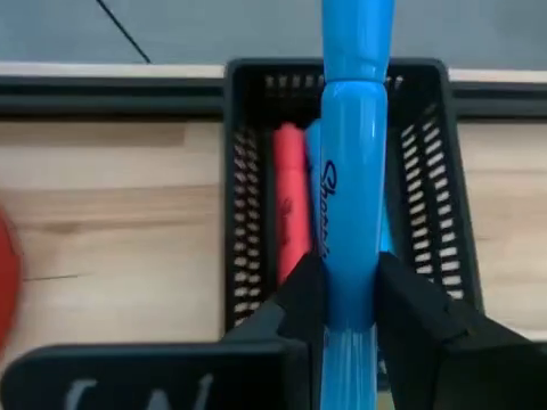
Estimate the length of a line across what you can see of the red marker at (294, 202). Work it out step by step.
Real size ≈ 1.9 cm
Endpoints: (276, 203), (307, 202)
Apparent size = √((307 - 276)² + (203 - 202)²) = 31 px
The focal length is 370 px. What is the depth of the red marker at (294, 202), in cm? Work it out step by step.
Distance = focal length × real size / apparent size = 370 × 1.9 / 31 = 22.7 cm
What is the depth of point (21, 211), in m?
0.214
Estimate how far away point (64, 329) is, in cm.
20.3
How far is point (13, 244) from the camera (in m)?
0.210
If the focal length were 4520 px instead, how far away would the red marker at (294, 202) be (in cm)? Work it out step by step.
Distance = focal length × real size / apparent size = 4520 × 1.9 / 31 = 277.0 cm
